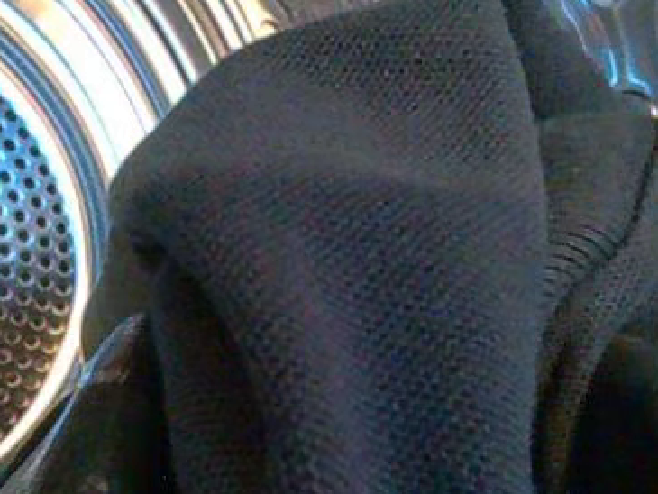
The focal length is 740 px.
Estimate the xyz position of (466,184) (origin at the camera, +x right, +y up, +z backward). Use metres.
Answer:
(0.013, 0.006, -0.073)

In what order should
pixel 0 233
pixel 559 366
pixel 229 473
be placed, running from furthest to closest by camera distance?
pixel 0 233, pixel 559 366, pixel 229 473

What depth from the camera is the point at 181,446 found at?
6.3 centimetres

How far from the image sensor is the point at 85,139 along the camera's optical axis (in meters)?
0.45

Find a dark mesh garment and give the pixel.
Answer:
(395,327)

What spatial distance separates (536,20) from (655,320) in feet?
0.15

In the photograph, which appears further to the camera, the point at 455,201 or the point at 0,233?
the point at 0,233

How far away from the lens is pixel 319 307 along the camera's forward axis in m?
0.06

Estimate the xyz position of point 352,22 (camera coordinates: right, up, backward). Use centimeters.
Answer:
(0.3, 2.7, -9.1)

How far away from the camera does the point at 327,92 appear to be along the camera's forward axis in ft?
0.28

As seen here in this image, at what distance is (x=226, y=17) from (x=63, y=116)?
0.374 ft

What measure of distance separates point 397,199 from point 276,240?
0.042 feet

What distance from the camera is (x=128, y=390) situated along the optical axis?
0.07 metres

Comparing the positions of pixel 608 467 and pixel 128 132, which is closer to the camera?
pixel 608 467

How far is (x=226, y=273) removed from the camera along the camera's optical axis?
61 millimetres

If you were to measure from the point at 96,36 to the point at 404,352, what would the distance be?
420mm

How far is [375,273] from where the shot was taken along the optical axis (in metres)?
0.06

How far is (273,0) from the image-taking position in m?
0.42
